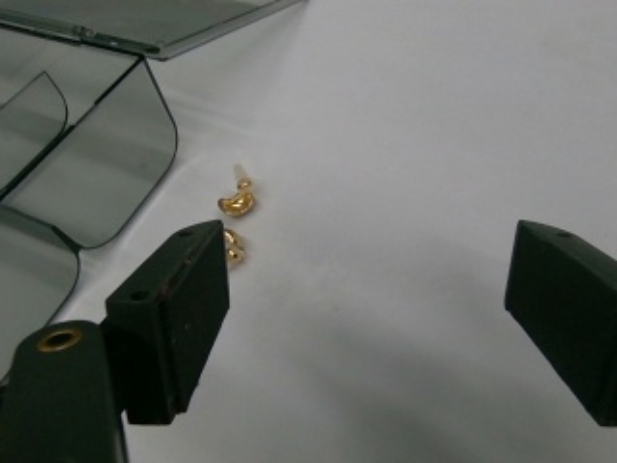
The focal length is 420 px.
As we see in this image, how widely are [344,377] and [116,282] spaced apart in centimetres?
8.4

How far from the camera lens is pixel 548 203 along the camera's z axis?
14.5 centimetres

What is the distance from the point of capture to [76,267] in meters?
0.15

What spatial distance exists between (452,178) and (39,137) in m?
0.18

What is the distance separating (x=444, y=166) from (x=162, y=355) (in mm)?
127

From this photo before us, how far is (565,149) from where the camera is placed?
157 mm

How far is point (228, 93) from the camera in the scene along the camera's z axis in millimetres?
195

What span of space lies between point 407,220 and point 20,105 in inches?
7.08

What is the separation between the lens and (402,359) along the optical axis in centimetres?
12.3

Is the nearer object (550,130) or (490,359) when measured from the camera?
(490,359)

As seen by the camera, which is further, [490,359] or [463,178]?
[463,178]

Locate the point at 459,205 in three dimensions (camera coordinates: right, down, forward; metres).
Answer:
(0.055, -0.009, 0.149)

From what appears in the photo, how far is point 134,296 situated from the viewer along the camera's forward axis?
0.07 metres

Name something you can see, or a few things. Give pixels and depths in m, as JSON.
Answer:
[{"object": "box wall", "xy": [107, 145], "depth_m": 0.143}]

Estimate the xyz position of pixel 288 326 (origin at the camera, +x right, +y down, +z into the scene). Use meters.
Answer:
(-0.006, 0.030, 0.132)

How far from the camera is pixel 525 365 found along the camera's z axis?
0.12 metres

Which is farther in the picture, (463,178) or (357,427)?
(463,178)

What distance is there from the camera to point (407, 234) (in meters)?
0.14
